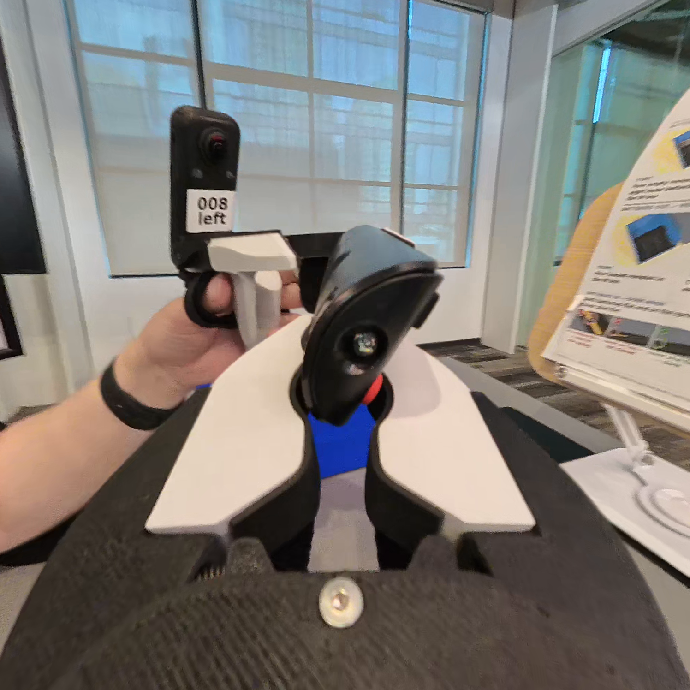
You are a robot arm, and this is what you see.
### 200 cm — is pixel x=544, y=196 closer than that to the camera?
no

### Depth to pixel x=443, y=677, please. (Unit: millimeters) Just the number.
44

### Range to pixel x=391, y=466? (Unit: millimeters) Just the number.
74

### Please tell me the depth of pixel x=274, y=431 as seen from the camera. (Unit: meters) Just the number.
0.082

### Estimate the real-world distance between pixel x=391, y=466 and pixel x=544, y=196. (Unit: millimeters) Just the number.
3890

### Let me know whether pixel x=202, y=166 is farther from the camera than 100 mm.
yes

